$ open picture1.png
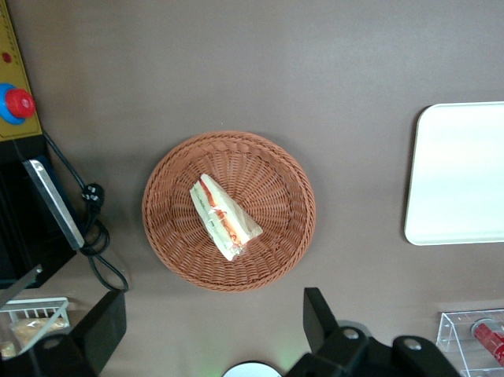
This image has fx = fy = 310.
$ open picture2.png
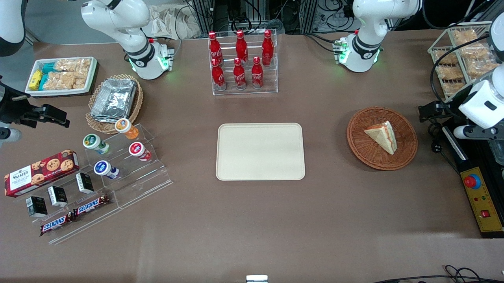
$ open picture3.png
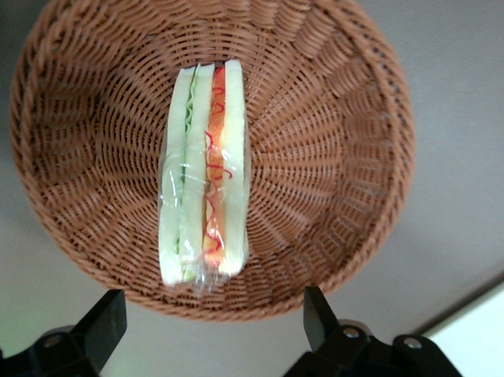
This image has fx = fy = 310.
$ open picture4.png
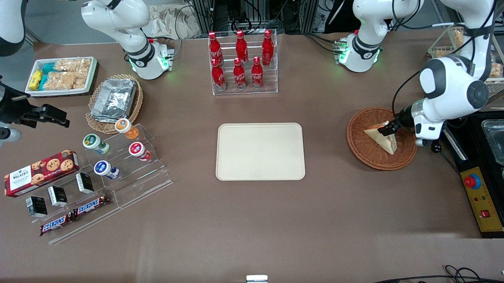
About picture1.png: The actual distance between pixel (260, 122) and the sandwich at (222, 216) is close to 18 cm.
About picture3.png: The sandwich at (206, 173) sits 19 cm from the camera.
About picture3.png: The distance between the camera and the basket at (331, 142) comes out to 26 cm.
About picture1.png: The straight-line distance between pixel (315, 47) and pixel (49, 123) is 46 cm.
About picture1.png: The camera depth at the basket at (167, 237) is 56 cm.
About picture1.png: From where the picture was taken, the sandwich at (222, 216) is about 48 cm away.
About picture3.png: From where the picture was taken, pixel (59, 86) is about 21 cm away.
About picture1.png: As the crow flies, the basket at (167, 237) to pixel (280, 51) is 37 cm.
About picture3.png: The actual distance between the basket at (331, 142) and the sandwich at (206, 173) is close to 12 cm.
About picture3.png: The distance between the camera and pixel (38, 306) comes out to 36 cm.
